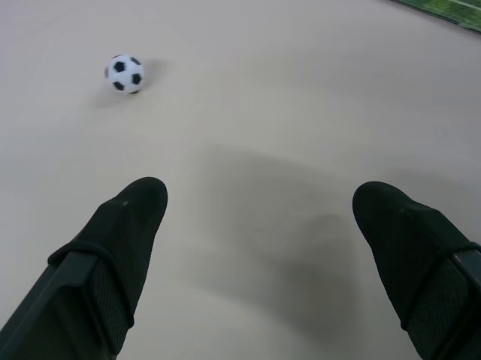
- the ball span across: 1 inch
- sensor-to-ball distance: 7 inches
